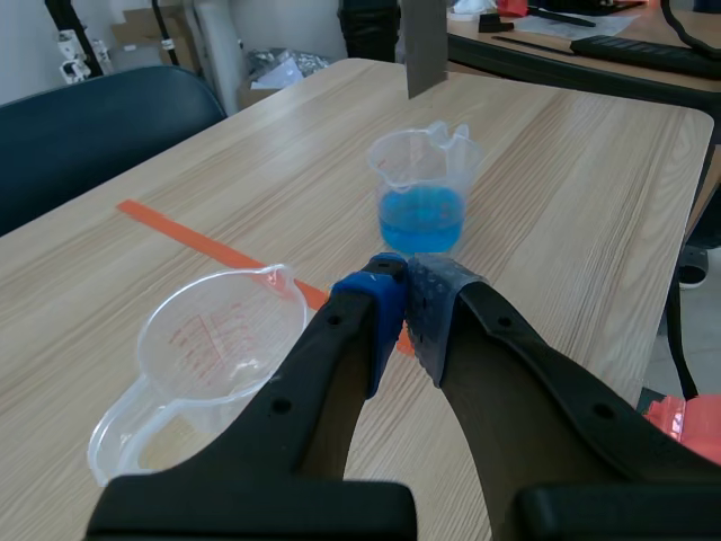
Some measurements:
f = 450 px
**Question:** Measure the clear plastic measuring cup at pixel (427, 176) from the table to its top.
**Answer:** 85 millimeters.

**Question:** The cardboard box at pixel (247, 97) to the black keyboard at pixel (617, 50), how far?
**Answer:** 1872 millimeters.

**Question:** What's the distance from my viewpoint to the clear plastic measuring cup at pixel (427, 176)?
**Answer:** 411 millimeters.

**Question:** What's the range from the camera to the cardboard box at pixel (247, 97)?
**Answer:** 2183 millimeters.

